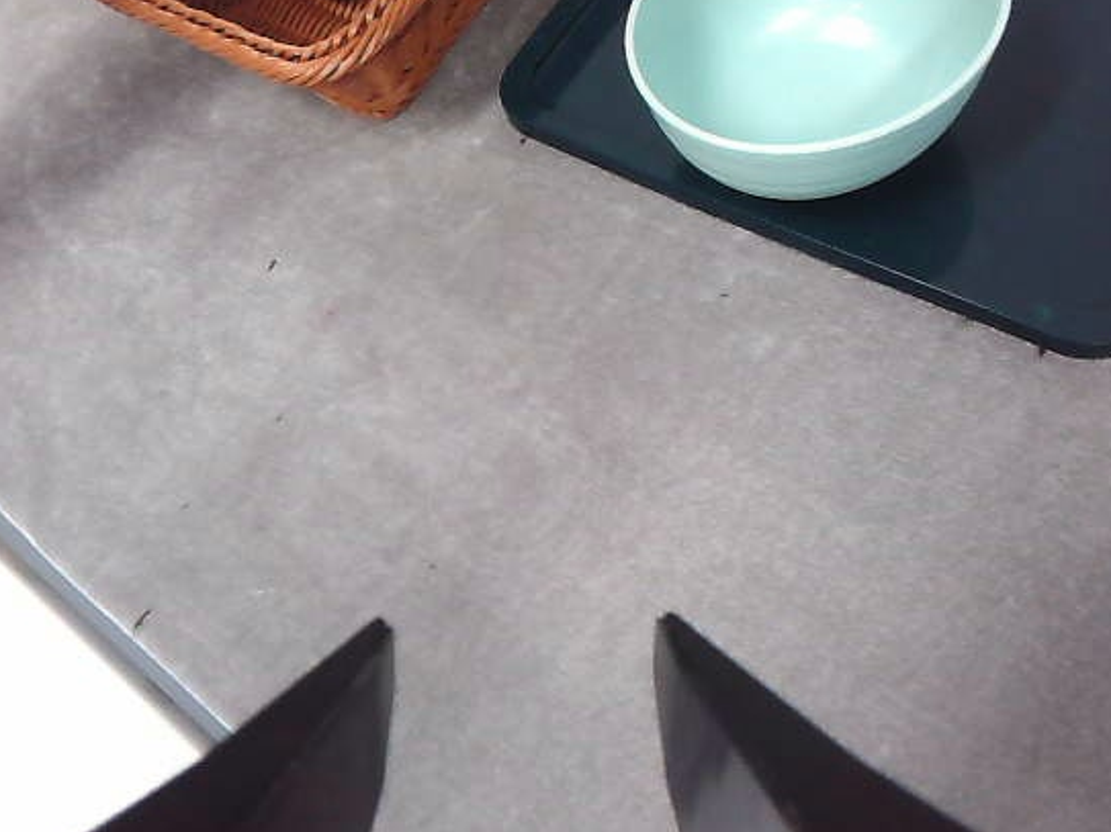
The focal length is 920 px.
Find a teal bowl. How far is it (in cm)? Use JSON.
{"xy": [801, 66], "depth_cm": 36.2}
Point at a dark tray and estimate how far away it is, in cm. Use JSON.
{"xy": [1019, 225], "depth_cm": 31.1}
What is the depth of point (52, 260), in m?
0.45
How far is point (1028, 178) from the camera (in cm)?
31.8
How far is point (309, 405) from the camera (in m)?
0.37
